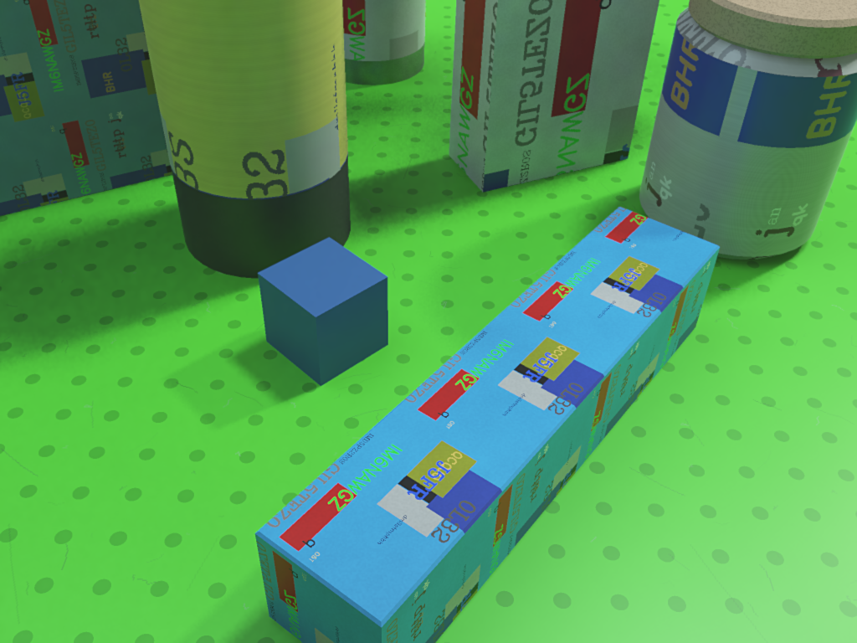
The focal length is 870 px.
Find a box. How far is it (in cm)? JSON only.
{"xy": [483, 443], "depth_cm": 25.1}
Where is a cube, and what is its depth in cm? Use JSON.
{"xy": [325, 309], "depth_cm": 30.7}
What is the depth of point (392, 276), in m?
0.378
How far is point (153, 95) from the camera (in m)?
0.406
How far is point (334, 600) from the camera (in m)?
0.217
